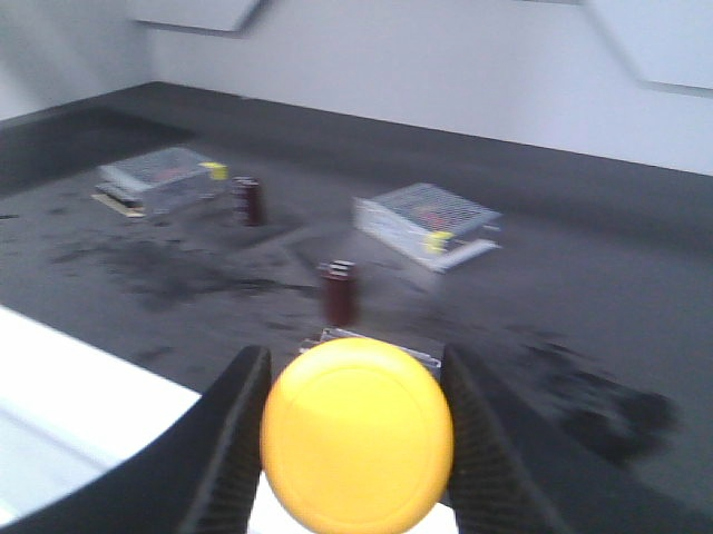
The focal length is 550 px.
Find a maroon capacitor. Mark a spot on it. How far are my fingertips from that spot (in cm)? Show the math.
Where the fingertips would meet: pixel (355, 385), depth: about 12.0 cm
Maroon capacitor: pixel (338, 275), depth: about 46.3 cm
Ahead = object depth - fingertip depth = 46.3 - 12.0 = 34.3 cm
Right of the fingertips: about -1.4 cm
Down from the fingertips: about -0.7 cm
Total distance = sqrt(ahead^2 + right^2 + down^2) = sqrt(34.3^2 + (-1.4)^2 + (-0.7)^2) = 34.3 cm
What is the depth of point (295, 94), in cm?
110.7
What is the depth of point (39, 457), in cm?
40.5
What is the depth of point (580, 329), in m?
0.494
